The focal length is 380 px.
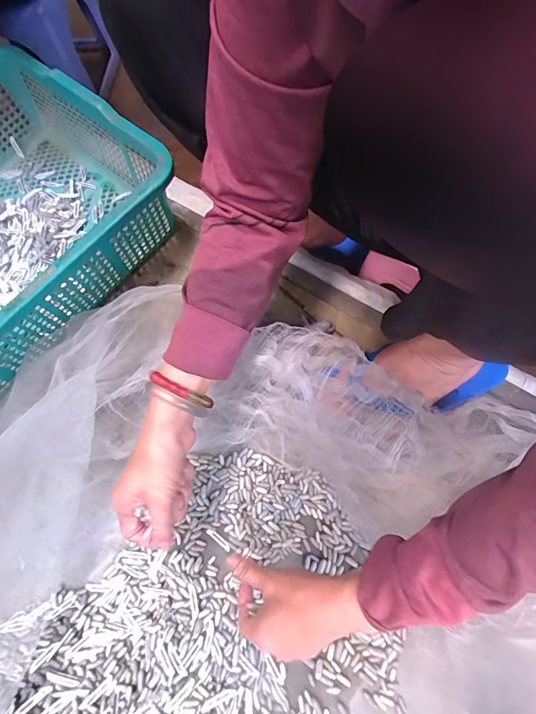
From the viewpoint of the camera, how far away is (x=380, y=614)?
0.28 metres

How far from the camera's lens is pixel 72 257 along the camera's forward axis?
42.1cm

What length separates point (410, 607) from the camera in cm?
26.3

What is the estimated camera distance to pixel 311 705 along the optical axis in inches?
14.88

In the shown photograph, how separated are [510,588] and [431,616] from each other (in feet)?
0.18

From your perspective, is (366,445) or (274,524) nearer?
(366,445)

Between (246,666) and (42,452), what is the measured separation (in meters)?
0.31

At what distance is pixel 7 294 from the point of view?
0.53 meters

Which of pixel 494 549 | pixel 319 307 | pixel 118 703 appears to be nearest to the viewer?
pixel 494 549

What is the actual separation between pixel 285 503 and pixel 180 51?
0.44 meters

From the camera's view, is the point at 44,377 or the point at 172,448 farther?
the point at 44,377

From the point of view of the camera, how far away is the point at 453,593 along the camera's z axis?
256 mm

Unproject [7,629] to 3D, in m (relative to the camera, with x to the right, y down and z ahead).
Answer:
(-0.273, 0.287, 0.395)

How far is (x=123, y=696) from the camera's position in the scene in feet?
1.18

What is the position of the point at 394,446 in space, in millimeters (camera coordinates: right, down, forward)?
(105, 75, 312)

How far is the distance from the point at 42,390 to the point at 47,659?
0.908 feet

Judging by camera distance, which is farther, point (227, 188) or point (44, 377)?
point (44, 377)

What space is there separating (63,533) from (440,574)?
362 mm

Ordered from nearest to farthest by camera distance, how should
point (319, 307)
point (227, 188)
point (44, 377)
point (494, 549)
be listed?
point (494, 549) < point (227, 188) < point (44, 377) < point (319, 307)

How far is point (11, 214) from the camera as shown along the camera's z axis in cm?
56.5

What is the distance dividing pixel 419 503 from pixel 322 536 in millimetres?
156

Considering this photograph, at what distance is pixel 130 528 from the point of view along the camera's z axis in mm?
345

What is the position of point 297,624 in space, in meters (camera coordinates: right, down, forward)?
(0.023, 0.214, 0.300)
